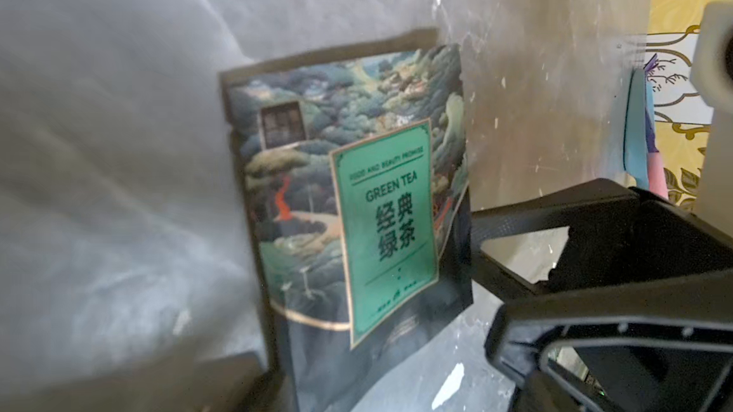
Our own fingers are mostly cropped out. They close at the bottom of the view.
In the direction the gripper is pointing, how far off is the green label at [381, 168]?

Around 3.8 cm forward.

